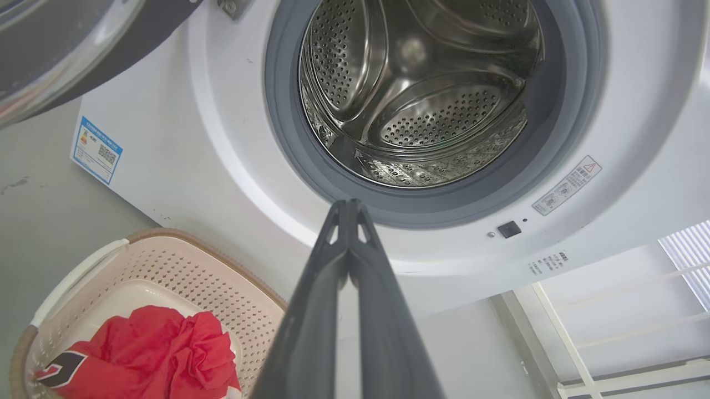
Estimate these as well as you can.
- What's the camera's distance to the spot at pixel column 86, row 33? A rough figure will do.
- about 12 centimetres
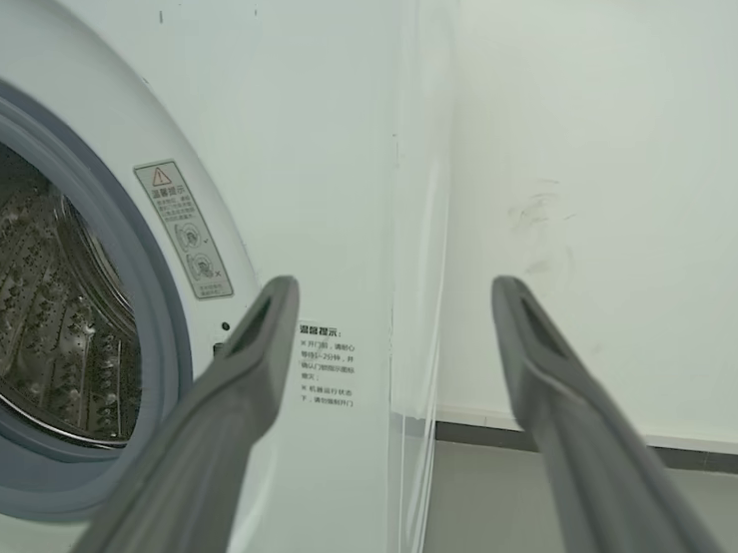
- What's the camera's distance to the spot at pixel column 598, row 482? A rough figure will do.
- about 7 centimetres
